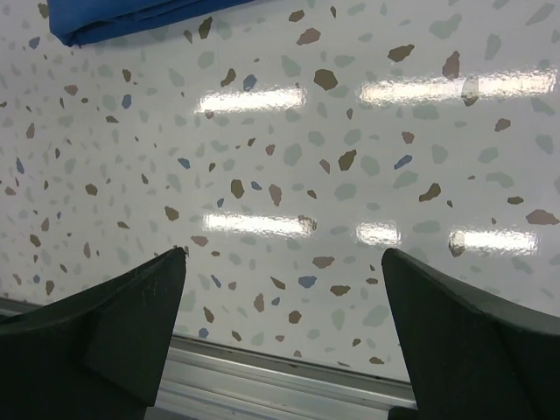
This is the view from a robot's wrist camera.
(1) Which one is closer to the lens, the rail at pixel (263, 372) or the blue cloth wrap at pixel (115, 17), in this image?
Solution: Should be the blue cloth wrap.
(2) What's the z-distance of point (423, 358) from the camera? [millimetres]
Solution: Close to 106 millimetres.
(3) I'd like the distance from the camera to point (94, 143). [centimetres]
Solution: 39.0 centimetres.
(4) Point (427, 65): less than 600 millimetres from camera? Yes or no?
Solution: Yes
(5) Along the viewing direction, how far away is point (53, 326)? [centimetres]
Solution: Approximately 6.7 centimetres.
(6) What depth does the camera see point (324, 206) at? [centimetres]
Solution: Close to 31.1 centimetres.
